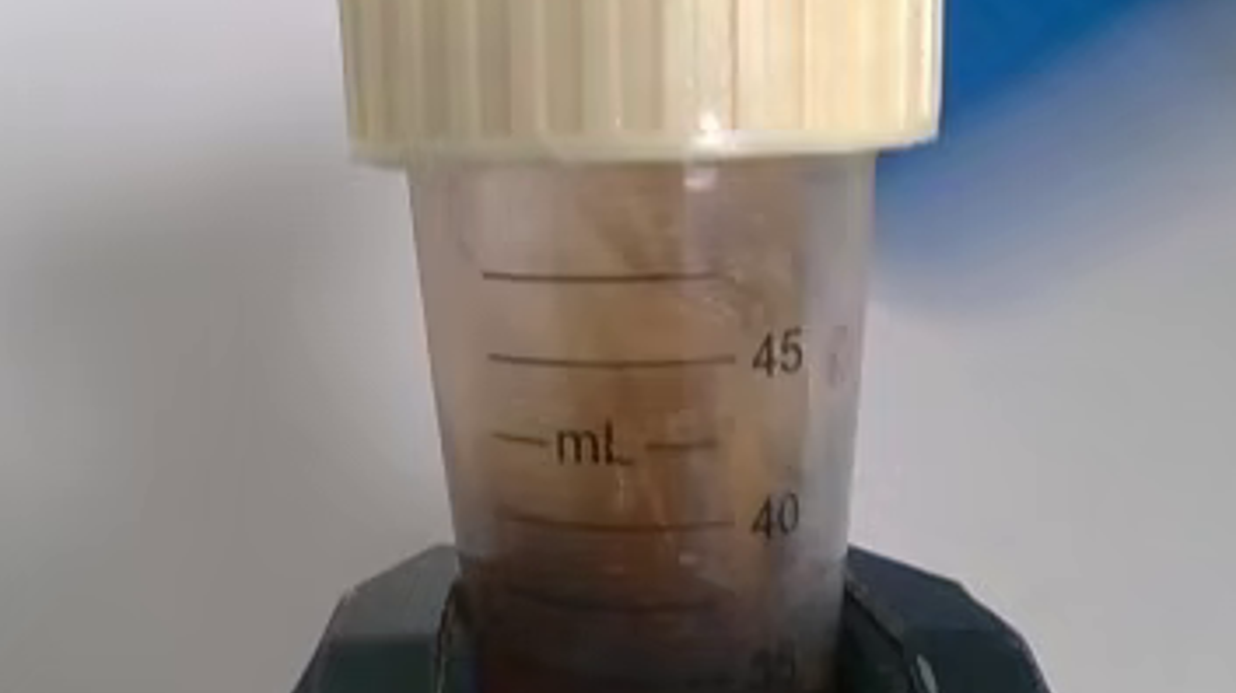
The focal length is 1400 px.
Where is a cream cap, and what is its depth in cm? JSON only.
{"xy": [646, 29], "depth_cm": 6.7}
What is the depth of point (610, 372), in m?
0.074
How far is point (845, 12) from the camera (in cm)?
7.0
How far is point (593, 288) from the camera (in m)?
0.073
